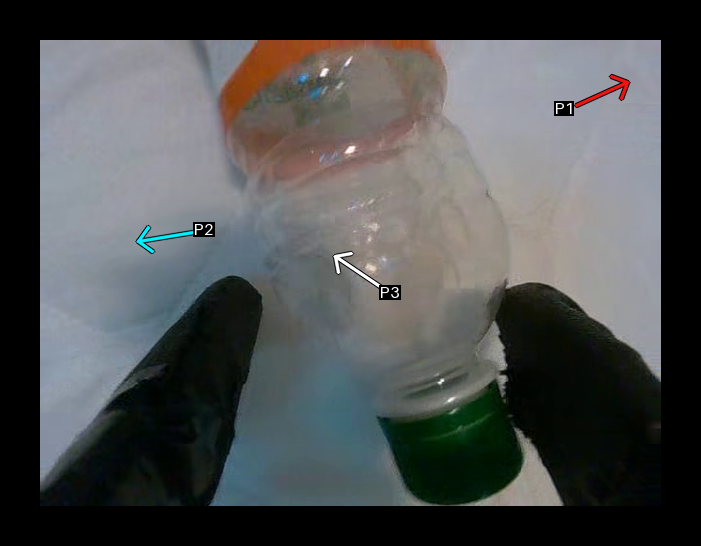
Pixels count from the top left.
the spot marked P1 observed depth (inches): 6
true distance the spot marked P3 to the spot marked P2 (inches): 2
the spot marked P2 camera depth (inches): 4
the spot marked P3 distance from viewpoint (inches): 3
